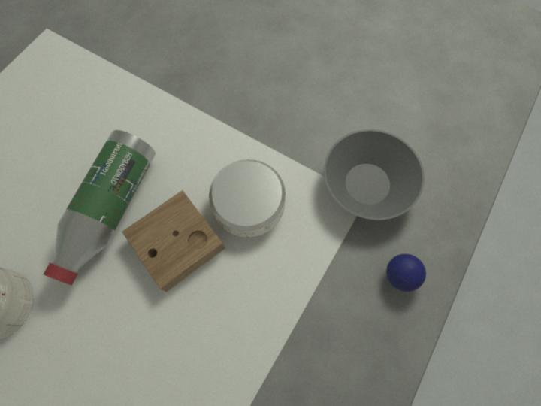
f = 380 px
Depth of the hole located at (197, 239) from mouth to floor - 0.006 m
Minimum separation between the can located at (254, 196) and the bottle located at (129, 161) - 0.081 m
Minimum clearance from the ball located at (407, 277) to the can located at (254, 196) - 0.127 m
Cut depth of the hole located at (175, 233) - 0.006 m
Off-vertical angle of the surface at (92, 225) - 53 deg
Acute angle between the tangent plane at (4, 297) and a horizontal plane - 90 deg
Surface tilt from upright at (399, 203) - 41 deg
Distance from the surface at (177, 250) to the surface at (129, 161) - 0.113 m
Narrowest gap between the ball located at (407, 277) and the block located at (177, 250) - 0.177 m
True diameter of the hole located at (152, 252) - 0.010 m
